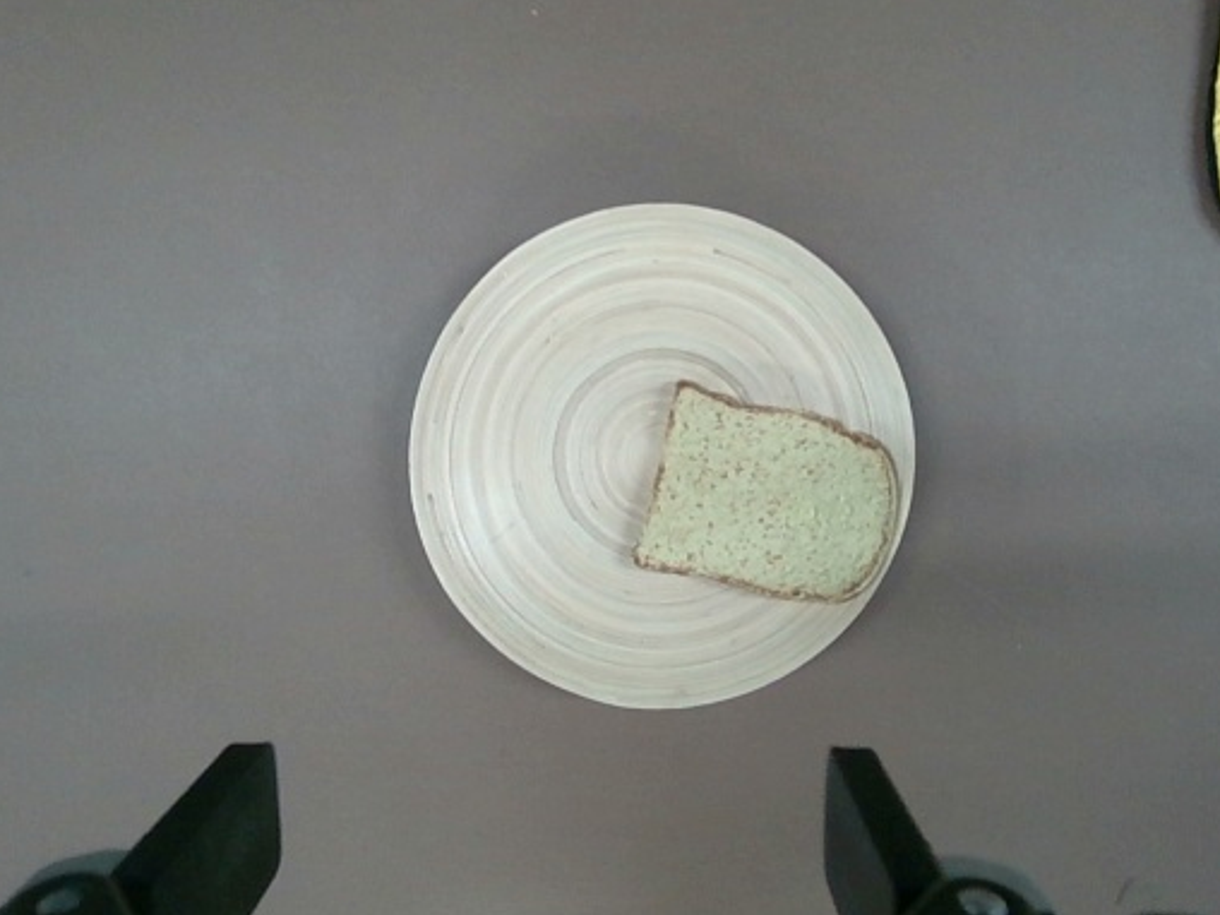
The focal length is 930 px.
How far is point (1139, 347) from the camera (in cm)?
58.6
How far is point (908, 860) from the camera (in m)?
0.12
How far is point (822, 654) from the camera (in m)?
0.60
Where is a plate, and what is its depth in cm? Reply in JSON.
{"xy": [558, 366], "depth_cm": 57.6}
